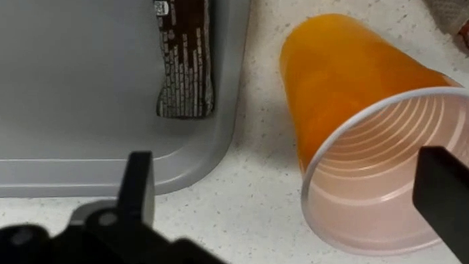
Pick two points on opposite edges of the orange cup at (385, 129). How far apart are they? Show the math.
Real size ≈ 8.8 cm
Edges: (321, 238), (424, 66)
Size in the image = √((424 - 321)² + (238 - 66)²) = 200 px
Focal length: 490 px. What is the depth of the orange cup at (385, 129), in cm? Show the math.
Depth = focal length × real size / size in the image = 490 × 8.8 / 200 = 21.6 cm
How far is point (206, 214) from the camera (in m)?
0.37
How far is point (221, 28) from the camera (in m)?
0.27
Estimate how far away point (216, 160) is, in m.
0.33
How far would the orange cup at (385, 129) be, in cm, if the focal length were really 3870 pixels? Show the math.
Depth = focal length × real size / size in the image = 3870 × 8.8 / 200 = 170.3 cm
